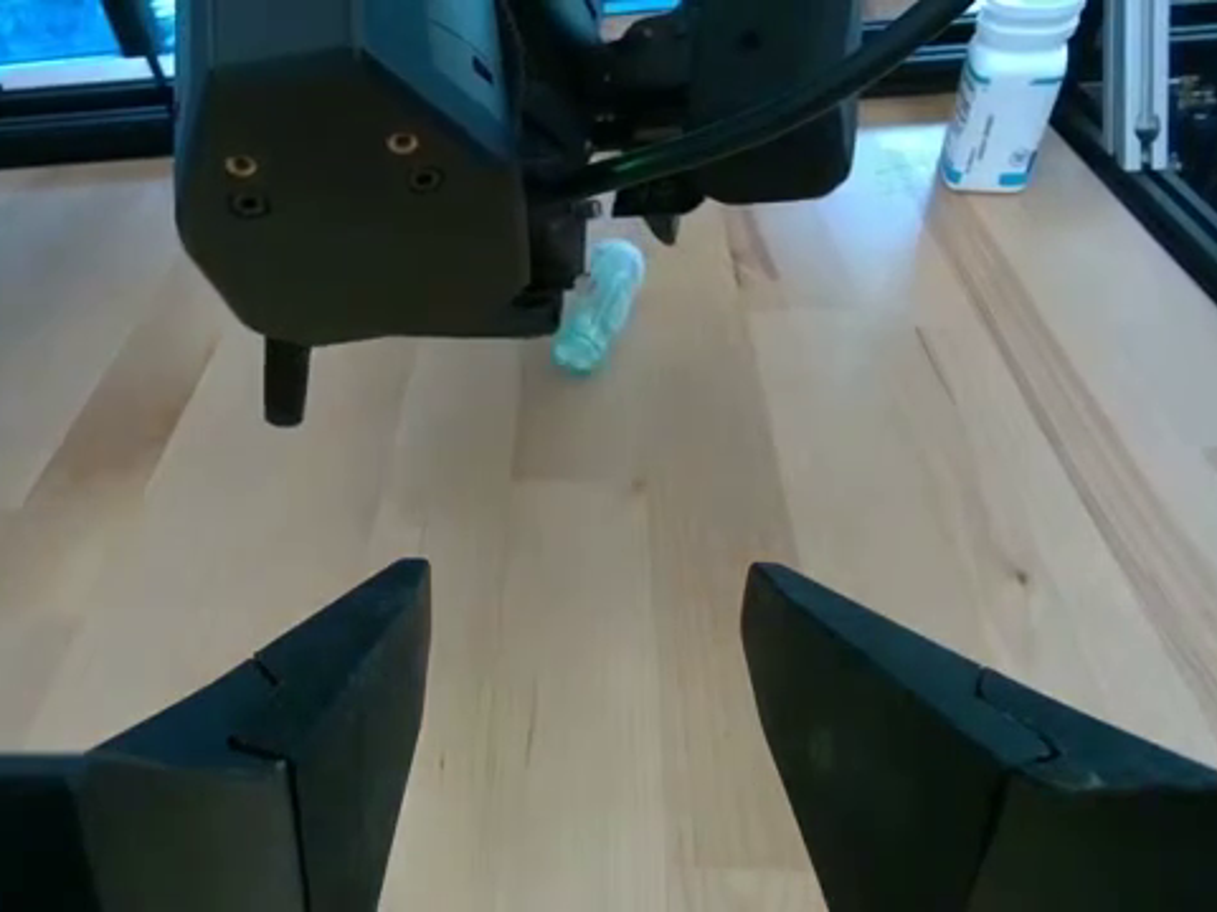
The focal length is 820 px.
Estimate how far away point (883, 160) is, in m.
0.435
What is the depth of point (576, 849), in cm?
20.6
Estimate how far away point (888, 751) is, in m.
0.071
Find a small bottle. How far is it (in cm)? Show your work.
Pixel: (1012, 72)
Endpoints: (963, 80), (1053, 104)
Size in the image = √((1053 - 963)² + (104 - 80)²) = 93 px
Physical size ≈ 4.0 cm
Depth = focal length × physical size / size in the image = 820 × 4.0 / 93 = 35.3 cm
